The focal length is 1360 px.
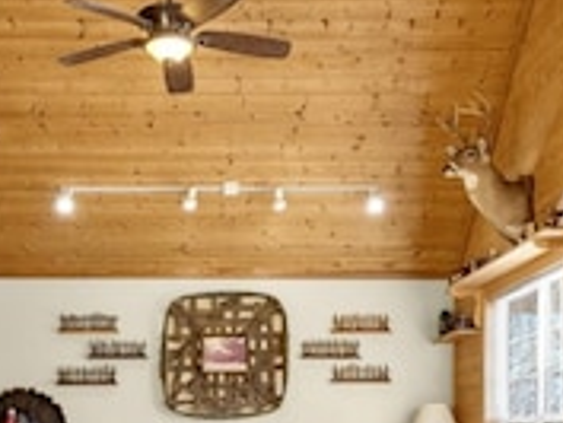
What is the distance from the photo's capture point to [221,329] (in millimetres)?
9311

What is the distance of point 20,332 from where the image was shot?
923 centimetres

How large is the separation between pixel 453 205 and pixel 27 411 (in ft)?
10.4

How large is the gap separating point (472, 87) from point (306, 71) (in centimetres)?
98

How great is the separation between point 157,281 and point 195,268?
289 millimetres

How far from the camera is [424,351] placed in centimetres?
943

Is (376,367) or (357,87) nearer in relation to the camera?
(357,87)

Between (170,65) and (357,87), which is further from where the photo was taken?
(357,87)

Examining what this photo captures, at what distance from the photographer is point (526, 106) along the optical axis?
7641 mm

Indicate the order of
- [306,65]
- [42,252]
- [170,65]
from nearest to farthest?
1. [170,65]
2. [306,65]
3. [42,252]

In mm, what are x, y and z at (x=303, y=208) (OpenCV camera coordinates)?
(139, -18, 8866)

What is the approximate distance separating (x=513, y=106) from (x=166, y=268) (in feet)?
8.90

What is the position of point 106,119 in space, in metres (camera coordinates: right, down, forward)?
(-1.03, -0.54, 7.95)

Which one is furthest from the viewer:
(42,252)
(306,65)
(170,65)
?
(42,252)

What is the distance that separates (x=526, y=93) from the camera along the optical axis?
25.0ft

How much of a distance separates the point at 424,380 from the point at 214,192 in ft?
6.74

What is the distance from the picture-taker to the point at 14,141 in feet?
26.5

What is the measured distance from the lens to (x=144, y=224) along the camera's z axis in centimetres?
889

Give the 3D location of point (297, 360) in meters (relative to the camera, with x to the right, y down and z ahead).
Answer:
(0.10, 1.03, 9.33)

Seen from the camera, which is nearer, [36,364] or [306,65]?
[306,65]

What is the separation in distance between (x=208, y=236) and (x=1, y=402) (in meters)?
1.80

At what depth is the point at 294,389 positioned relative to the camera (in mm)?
9309

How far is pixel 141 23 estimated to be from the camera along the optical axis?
5282 mm
